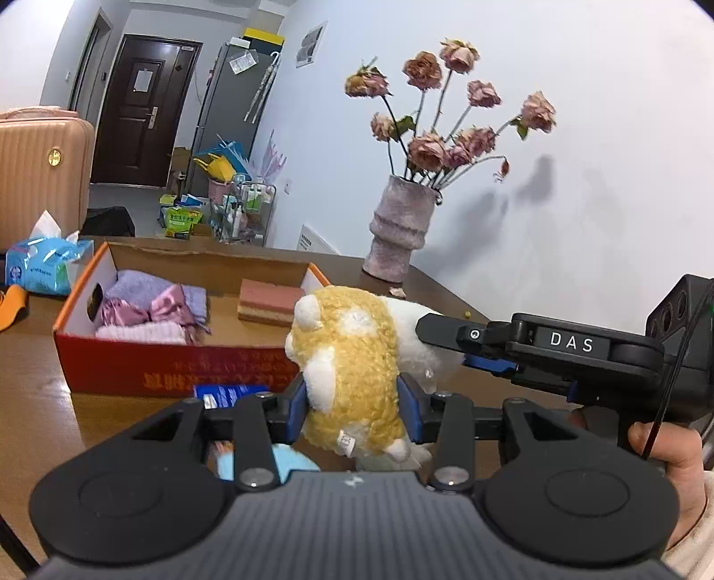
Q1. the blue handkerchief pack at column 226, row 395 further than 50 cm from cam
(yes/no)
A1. no

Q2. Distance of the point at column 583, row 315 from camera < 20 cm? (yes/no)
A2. no

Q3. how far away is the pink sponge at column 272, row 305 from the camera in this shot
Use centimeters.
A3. roughly 45.1 cm

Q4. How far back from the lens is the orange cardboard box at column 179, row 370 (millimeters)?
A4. roughly 270 mm

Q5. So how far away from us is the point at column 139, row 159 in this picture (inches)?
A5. roughly 139.8 in

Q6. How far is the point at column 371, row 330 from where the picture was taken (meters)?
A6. roughly 0.156 m

